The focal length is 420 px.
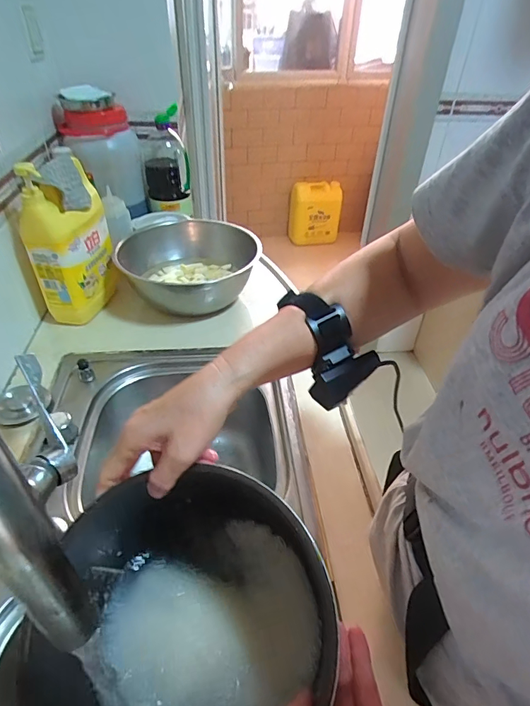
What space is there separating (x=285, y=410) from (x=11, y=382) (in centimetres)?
43.9

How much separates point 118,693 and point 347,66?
2652 mm

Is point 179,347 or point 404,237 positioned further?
point 179,347

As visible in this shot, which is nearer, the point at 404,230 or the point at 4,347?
the point at 404,230

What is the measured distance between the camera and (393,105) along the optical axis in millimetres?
1386

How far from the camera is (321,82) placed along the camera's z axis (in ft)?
7.020

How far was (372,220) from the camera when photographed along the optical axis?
5.240ft

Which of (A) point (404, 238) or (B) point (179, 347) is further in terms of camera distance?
(B) point (179, 347)

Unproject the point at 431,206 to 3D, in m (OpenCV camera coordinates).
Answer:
(0.127, -0.111, 0.326)

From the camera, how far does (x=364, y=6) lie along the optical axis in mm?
2240

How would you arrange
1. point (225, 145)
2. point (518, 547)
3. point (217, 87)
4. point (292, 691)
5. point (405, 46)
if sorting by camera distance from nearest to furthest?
point (518, 547)
point (292, 691)
point (405, 46)
point (217, 87)
point (225, 145)

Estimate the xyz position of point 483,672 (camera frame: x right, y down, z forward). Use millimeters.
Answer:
(146, 214, 274)

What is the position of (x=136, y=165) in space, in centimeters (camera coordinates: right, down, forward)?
(-28.9, -41.9, 96.0)

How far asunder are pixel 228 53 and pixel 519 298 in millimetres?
2450

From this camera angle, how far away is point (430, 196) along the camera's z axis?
1.069 ft

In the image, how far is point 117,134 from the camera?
2.939ft

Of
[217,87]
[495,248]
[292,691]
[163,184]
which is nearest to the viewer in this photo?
[495,248]

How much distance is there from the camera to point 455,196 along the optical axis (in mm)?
307

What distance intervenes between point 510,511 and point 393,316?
0.677ft

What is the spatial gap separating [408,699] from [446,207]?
43.0 cm

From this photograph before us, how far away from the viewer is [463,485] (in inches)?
10.89

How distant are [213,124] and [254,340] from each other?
184.6 centimetres

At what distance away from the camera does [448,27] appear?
118.3cm
